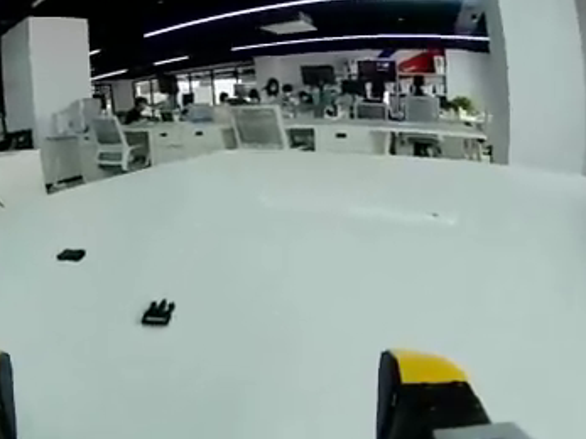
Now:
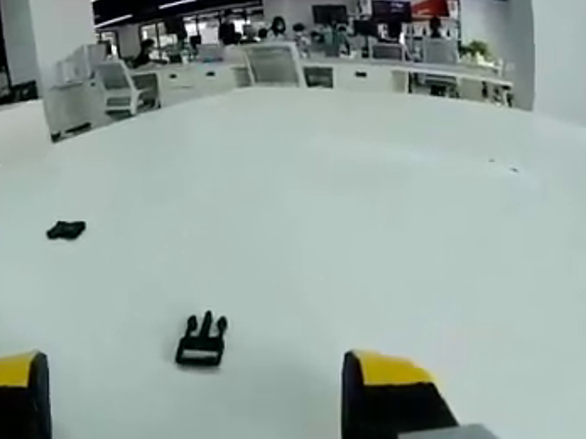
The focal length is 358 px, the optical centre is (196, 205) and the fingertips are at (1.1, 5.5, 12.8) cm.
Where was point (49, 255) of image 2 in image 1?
[54, 277]
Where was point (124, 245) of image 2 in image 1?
[121, 274]
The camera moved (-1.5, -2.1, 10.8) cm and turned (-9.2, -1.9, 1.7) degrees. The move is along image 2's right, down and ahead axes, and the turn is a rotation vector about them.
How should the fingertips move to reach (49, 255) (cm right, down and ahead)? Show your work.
In image 1: (54, 277)
Lens distortion: small
Without the rotation = (54, 277) rotated by (9.2, 1.9, -1.7) degrees = (71, 222)
Parallax in y = 222 - 255 = -33 px
Pixels from centre = 222 - 205 = 17 px
Depth = (focal length × move down - pixels from centre × move ahead) / parallax = (358 × (-2.1) - 17 × 10.8) / (-33) = (-751.8 - 183.6) / (-33) = -935.4 / (-33) = 28.3 cm
Right of the camera ≈ -12.4 cm
Down from the camera ≈ 4.2 cm
Offset = (right, down, depth) - fingertips = (-12.4, 4.2, 28.3) - (1.1, 5.5, 12.8) = (-13.5, -1.3, 15.5) cm
Between the fingers? no
